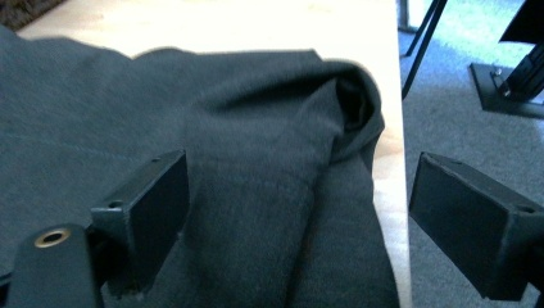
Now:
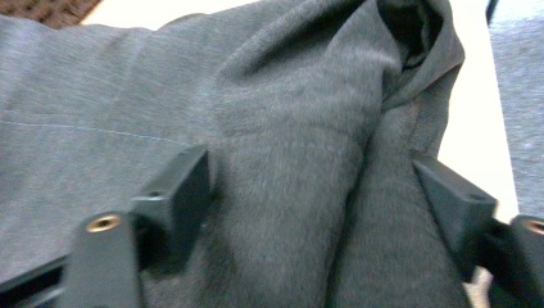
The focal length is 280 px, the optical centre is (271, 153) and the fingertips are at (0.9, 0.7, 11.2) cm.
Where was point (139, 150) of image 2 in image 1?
[103, 168]
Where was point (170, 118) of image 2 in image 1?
[138, 140]
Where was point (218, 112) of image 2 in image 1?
[188, 138]
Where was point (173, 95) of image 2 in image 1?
[144, 119]
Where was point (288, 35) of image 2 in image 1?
[263, 87]
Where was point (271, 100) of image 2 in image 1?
[245, 139]
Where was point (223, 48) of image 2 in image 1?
[198, 84]
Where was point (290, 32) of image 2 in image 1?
[266, 85]
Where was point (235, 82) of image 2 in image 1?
[208, 115]
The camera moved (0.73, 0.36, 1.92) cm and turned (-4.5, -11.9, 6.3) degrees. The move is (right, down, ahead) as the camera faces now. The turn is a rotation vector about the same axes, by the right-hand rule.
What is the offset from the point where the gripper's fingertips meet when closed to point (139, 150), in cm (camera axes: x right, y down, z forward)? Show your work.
Same point in image 1: (103, 168)
Lens distortion: small
With the camera's turn undone = (103, 168) rotated by (4.5, 11.9, -6.3) degrees = (176, 159)
Shift in x = 176 - 139 = 37 px
Pixels from centre = 176 - 271 = -95 px
Depth = (focal length · move right - pixels from centre · move ahead) / shift = (280 · 0.73 - (-95) · 1.92) / 37 = (204.4 - (-182.4)) / 37 = 386.8 / 37 = 10.5 cm
Right of the camera = (x - centre x) · depth / focal length = (139 - 271) · 10.5 / 280 = -5.0 cm
Down from the camera = (y - centre y) · depth / focal length = (150 - 153) · 10.5 / 280 = -0.1 cm
From the fingertips = (right, down, depth) - fingertips = (-5.0, -0.1, 10.5) - (0.9, 0.7, 11.2) = (-5.9, -0.8, -0.7) cm
Between the fingers? no
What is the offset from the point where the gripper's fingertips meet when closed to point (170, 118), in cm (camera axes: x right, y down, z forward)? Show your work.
Same point in image 1: (138, 140)
Lens distortion: small
With the camera's turn undone = (138, 140) rotated by (4.5, 11.9, -6.3) degrees = (202, 130)
Shift in x = 202 - 170 = 32 px
Pixels from centre = 202 - 271 = -69 px
Depth = (focal length · move right - pixels from centre · move ahead) / shift = (280 · 0.73 - (-69) · 1.92) / 32 = (204.4 - (-132.48)) / 32 = 336.88 / 32 = 10.5 cm
Right of the camera = (x - centre x) · depth / focal length = (170 - 271) · 10.5 / 280 = -3.8 cm
Down from the camera = (y - centre y) · depth / focal length = (118 - 153) · 10.5 / 280 = -1.3 cm
From the fingertips = (right, down, depth) - fingertips = (-3.8, -1.3, 10.5) - (0.9, 0.7, 11.2) = (-4.7, -2.0, -0.7) cm
Between the fingers? no
